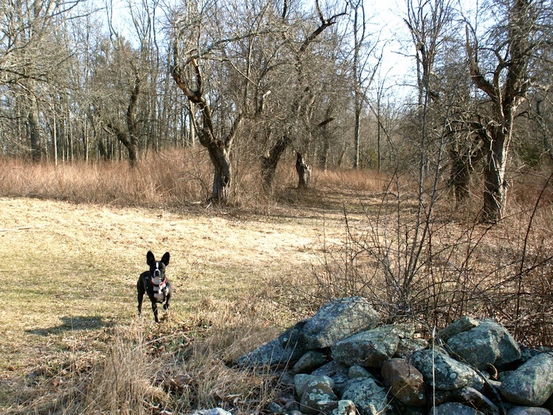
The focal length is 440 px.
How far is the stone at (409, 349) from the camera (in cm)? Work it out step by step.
Endpoints: (397, 348), (428, 346)
True size ≈ 25.4 cm
Size in the image = √((428 - 397)² + (348 - 346)²) = 31 px
Distance = focal length · true size / size in the image = 440 · 25.4 / 31 = 360.5 cm
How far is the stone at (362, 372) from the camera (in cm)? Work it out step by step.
Endpoints: (347, 376), (372, 374)
True size ≈ 19.1 cm
Size in the image = √((372 - 347)² + (376 - 374)²) = 25 px
Distance = focal length · true size / size in the image = 440 · 19.1 / 25 = 336.2 cm
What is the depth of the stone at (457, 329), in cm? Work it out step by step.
Endpoints: (439, 337), (476, 319)
True size ≈ 34.6 cm
Size in the image = √((476 - 439)² + (337 - 319)²) = 41 px
Distance = focal length · true size / size in the image = 440 · 34.6 / 41 = 371.3 cm
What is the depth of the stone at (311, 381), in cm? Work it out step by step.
Endpoints: (294, 388), (332, 379)
True size ≈ 30.0 cm
Size in the image = √((332 - 294)² + (388 - 379)²) = 39 px
Distance = focal length · true size / size in the image = 440 · 30.0 / 39 = 338.5 cm
